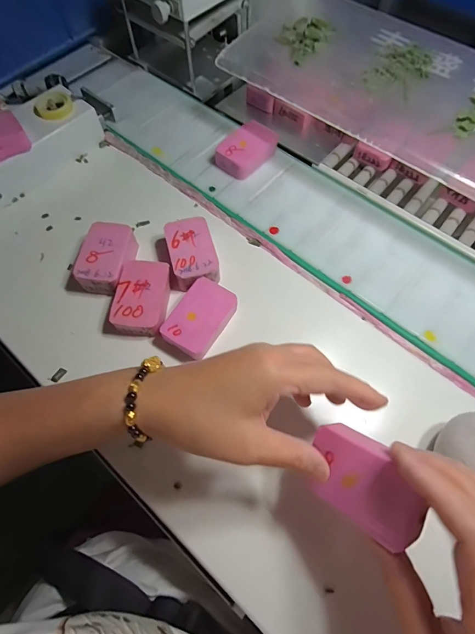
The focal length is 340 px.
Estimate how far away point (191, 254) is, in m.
0.336
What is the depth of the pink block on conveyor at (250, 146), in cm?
40.6
